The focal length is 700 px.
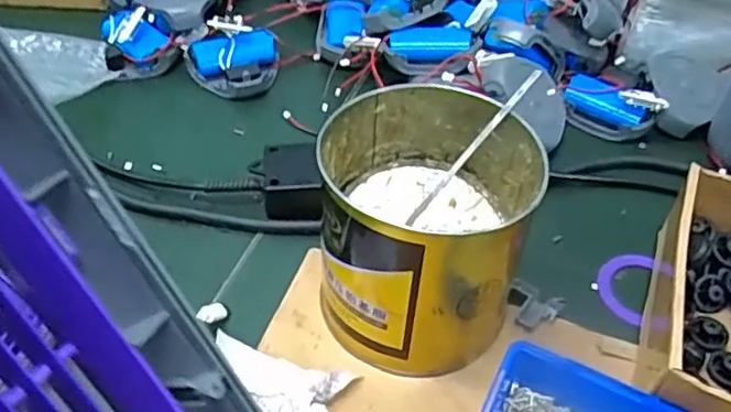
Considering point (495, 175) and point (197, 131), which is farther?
point (197, 131)

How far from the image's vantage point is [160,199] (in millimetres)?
498

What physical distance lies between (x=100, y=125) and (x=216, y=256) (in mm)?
168

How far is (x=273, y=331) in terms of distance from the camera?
0.433 metres

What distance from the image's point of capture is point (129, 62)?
0.598 m

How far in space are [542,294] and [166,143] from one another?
305 millimetres

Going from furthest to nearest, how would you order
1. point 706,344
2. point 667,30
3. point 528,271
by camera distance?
point 667,30 → point 528,271 → point 706,344

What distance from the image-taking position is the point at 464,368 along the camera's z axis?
419 mm

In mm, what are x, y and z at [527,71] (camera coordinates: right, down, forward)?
(130, -108, 558)

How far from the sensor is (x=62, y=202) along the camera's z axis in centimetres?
15.5

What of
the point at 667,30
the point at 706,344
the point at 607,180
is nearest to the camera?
the point at 706,344

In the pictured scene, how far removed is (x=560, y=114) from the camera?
55.4 centimetres

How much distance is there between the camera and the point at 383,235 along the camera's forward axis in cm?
37.7

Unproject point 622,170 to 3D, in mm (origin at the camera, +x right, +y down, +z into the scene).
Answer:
(200, -28, 542)

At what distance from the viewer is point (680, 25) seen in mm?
596

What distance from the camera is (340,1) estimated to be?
640 mm

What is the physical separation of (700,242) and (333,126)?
0.251 m

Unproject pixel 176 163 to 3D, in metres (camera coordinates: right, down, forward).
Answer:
(-0.144, -0.032, 0.533)

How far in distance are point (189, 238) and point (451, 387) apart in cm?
20.4

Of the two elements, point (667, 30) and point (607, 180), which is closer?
point (607, 180)

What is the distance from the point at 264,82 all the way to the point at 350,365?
0.265m

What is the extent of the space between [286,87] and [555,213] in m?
0.248
